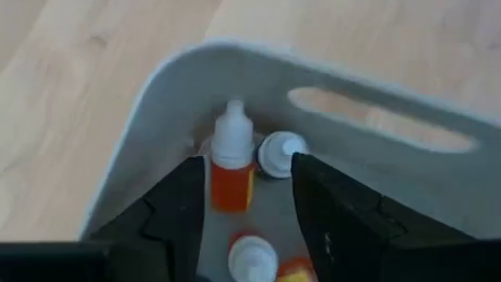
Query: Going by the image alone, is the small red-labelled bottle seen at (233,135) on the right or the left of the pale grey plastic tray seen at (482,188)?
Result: left
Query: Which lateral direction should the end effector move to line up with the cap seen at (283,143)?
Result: right
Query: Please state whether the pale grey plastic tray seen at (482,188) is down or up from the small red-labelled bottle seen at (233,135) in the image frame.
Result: down
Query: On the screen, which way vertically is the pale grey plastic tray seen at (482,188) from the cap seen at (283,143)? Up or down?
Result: down
